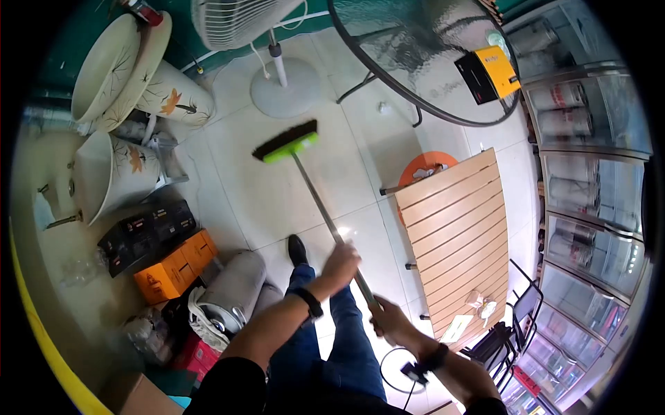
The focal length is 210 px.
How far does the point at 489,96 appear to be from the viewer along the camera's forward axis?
1.303 ft

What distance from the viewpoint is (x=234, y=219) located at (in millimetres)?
1064

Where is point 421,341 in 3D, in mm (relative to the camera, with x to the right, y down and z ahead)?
(165, 250, 322)

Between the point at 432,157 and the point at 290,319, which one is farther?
the point at 432,157

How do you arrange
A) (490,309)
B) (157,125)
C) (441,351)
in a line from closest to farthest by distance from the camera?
(441,351) < (157,125) < (490,309)

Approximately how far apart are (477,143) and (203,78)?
71.31 inches

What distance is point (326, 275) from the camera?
45.9 cm

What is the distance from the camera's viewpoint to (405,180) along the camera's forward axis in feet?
3.765

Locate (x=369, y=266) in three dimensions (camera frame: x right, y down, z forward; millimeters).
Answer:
(212, 344, 1227)

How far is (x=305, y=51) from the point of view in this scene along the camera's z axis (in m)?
0.959

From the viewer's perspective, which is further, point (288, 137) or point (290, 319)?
point (288, 137)

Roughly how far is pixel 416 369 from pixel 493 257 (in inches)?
33.02

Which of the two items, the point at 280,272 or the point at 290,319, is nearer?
the point at 290,319

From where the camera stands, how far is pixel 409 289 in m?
1.264

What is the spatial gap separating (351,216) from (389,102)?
2.255 feet

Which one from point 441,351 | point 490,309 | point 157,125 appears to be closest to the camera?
point 441,351

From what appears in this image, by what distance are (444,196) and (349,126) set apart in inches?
24.45

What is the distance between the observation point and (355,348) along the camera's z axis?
22.94 inches

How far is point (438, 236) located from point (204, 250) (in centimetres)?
110.4

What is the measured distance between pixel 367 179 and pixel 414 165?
295 mm

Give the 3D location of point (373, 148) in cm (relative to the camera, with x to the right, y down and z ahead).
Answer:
(21.5, -33.0, 110.9)

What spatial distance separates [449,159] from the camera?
3.819ft

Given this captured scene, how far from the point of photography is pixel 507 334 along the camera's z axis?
937mm
